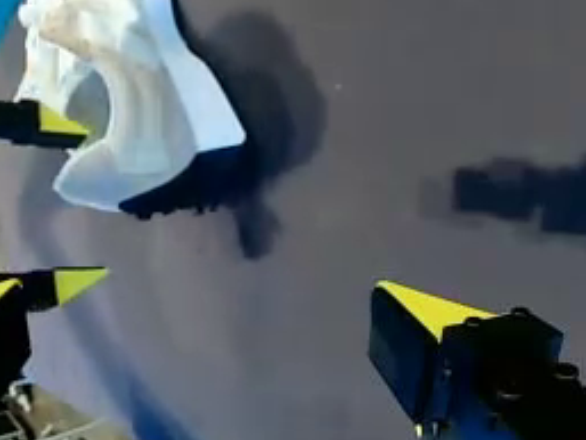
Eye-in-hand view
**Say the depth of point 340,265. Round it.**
11 in

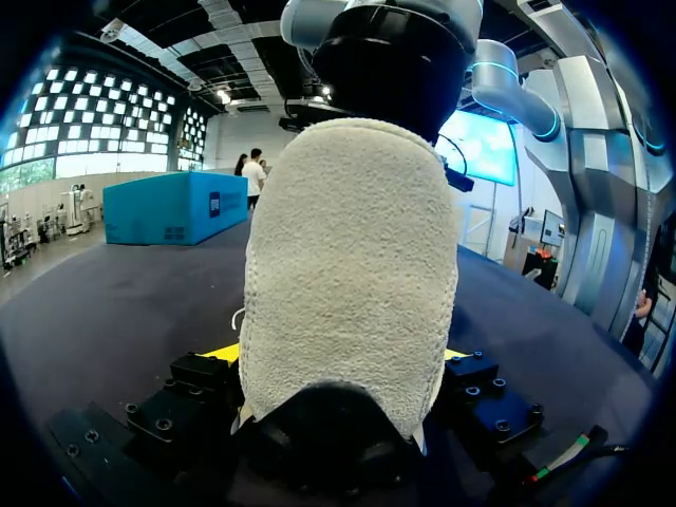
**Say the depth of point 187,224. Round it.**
13 in

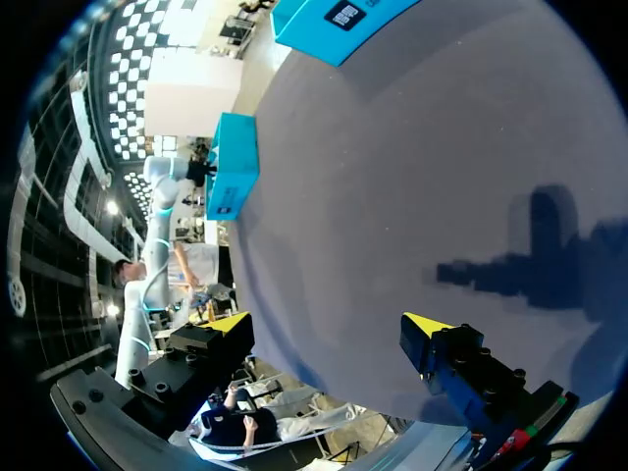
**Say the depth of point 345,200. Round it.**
13 in

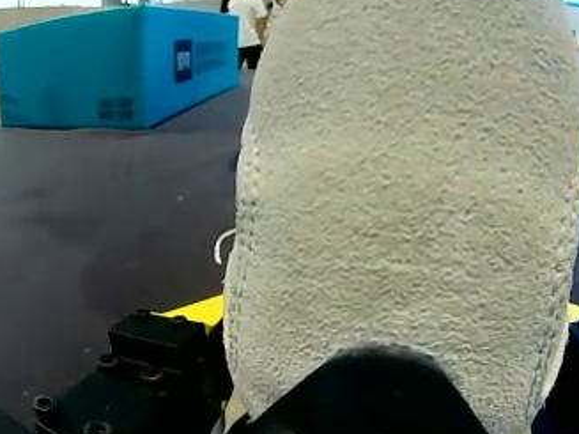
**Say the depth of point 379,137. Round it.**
2 in

